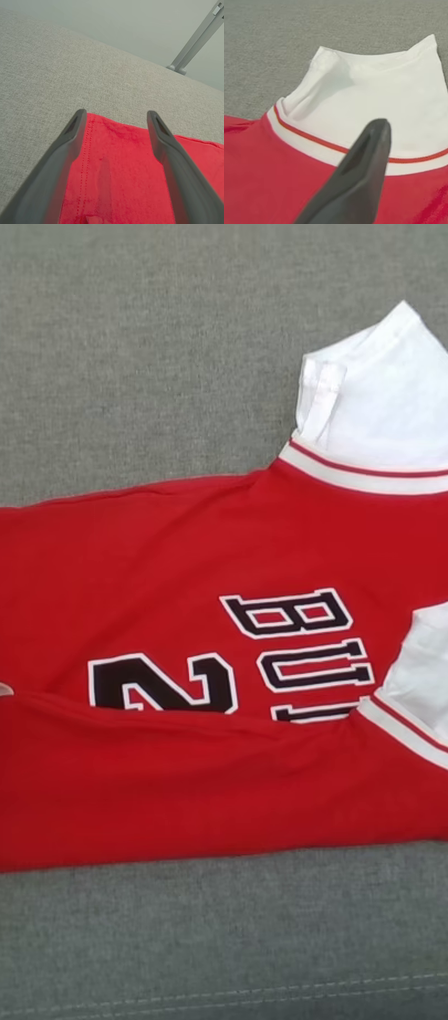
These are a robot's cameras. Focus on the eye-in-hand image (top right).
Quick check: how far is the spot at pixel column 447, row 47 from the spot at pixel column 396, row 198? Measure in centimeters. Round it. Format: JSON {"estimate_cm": 15}
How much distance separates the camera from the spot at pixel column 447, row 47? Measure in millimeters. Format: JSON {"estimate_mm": 289}
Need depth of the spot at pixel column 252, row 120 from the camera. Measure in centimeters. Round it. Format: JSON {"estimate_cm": 31}
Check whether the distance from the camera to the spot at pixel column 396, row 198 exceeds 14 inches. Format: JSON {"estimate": false}
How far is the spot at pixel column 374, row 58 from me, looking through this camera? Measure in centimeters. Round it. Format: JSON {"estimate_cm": 29}
